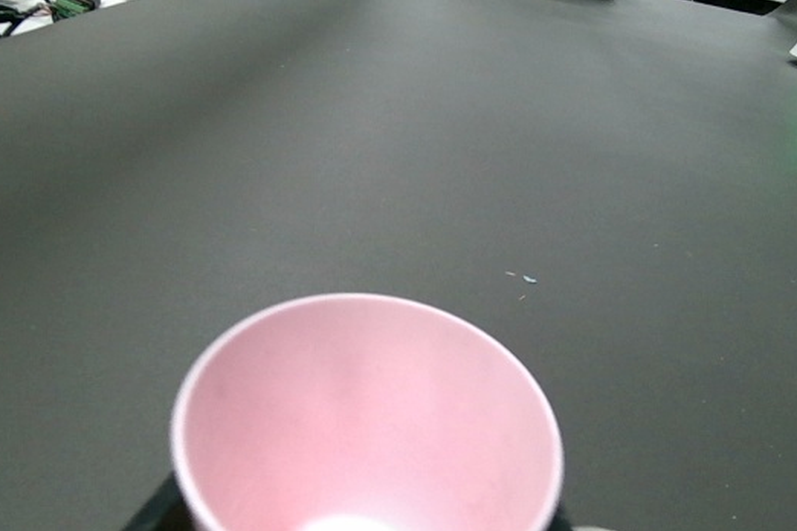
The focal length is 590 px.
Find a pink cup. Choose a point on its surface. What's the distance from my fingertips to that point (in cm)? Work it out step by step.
Where the fingertips would meet: pixel (361, 510), depth ≈ 16.4 cm
Pink cup: pixel (368, 452), depth ≈ 16.6 cm
Forward = object depth - fingertip depth = 16.6 - 16.4 = 0.2 cm
Right of the fingertips ≈ 0.2 cm
Down from the fingertips ≈ -1.6 cm
Distance = sqrt(forward^2 + right^2 + down^2) = sqrt(0.2^2 + 0.2^2 + (-1.6)^2) = 1.6 cm
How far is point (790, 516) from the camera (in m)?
0.214
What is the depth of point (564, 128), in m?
0.523
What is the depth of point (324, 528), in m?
0.176
